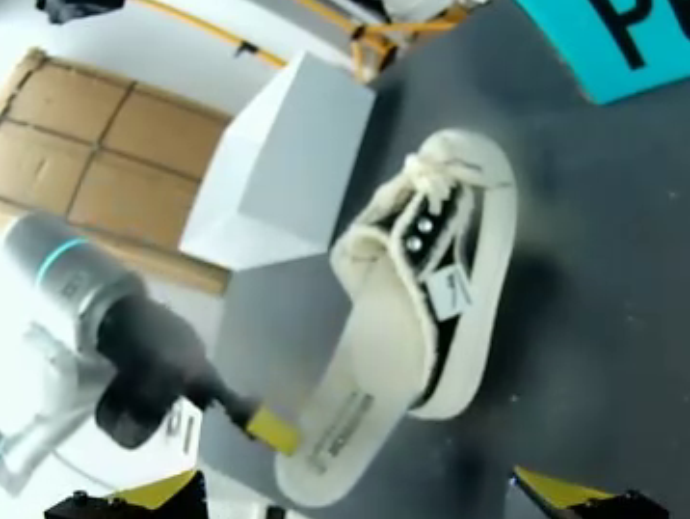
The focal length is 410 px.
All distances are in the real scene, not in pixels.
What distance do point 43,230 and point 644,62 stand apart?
0.562 meters

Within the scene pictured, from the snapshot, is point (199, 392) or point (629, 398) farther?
point (199, 392)

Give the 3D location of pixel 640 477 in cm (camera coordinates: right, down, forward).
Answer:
(17.3, 11.7, 16.4)

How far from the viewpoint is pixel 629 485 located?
168 mm

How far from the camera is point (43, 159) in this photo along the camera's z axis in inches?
50.25

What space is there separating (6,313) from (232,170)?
1180mm

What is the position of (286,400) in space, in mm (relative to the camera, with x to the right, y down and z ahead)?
(-80, 185, 517)

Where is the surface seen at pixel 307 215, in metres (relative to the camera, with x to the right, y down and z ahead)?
(-0.051, -0.061, 0.558)

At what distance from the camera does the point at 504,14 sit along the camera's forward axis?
44.7cm

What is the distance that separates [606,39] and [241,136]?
0.733 meters

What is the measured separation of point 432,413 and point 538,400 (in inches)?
3.28

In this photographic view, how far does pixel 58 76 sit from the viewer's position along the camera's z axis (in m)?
1.366

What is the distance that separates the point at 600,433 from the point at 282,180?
46.7 centimetres

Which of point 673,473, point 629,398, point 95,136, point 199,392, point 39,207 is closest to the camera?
point 673,473

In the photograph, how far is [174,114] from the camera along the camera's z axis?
1630 mm

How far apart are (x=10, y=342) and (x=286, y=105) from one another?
55.90 inches

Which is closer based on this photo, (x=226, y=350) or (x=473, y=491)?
(x=473, y=491)

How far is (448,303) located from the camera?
0.284m

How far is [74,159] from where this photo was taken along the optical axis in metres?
1.352

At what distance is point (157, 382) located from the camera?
0.274 meters

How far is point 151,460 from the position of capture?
4.533 feet

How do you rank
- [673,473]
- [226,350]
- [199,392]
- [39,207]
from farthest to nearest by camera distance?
[39,207]
[226,350]
[199,392]
[673,473]

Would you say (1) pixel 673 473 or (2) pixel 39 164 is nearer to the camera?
(1) pixel 673 473
